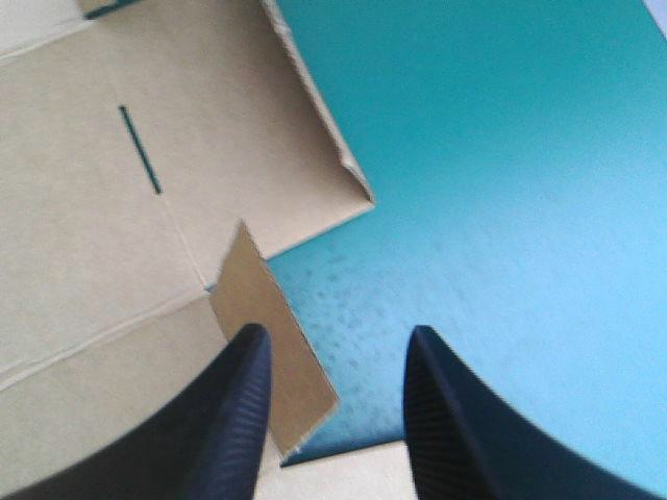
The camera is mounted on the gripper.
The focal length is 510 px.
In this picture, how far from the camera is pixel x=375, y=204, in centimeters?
approx. 31.4 cm
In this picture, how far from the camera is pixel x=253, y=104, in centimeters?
approx. 32.0 cm
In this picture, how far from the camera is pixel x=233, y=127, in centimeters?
approx. 31.4 cm
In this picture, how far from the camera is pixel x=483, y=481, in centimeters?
approx. 6.5 cm
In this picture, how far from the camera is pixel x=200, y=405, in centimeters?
approx. 8.3 cm
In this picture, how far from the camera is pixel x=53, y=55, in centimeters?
approx. 31.4 cm
